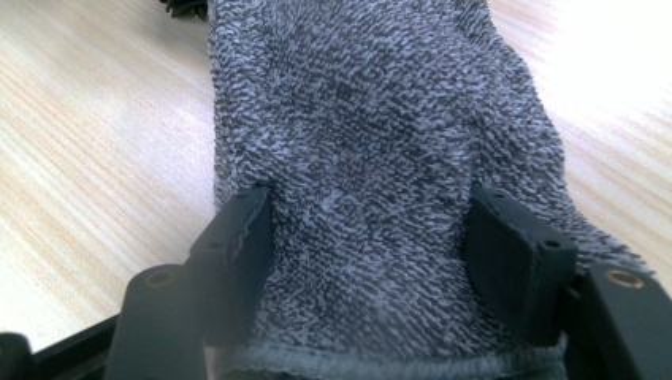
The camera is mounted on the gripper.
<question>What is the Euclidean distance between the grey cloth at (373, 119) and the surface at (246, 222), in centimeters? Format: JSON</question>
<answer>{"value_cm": 4.5}</answer>
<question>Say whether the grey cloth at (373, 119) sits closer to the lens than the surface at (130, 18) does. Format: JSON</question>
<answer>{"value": true}</answer>
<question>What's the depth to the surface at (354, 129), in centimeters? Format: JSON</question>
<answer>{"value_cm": 9.7}</answer>
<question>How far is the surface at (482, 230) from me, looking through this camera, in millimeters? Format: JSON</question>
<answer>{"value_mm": 83}</answer>
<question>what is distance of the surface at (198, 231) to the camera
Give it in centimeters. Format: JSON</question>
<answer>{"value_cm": 11.2}</answer>
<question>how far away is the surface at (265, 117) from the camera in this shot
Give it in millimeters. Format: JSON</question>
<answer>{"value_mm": 99}</answer>
